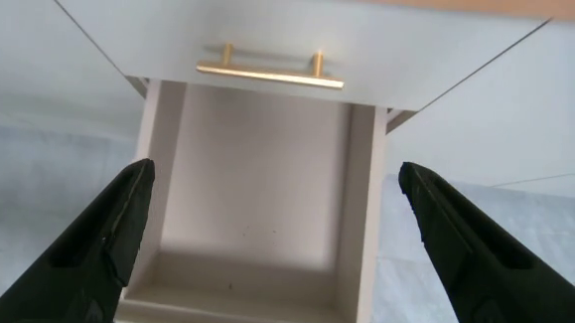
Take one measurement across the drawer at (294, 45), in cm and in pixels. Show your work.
Real size ≈ 37.5 cm
Edges: (78, 23), (479, 65)
Size in the image = √((479 - 78)² + (65 - 23)²) = 403 px
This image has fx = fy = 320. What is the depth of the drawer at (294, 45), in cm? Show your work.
Distance from the camera = focal length · real size / size in the image = 320 · 37.5 / 403 = 29.8 cm
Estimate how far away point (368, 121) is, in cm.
47.7
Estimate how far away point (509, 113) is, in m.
0.396
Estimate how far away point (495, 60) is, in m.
0.286
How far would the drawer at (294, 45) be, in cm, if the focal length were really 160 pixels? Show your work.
Distance from the camera = focal length · real size / size in the image = 160 · 37.5 / 403 = 14.9 cm
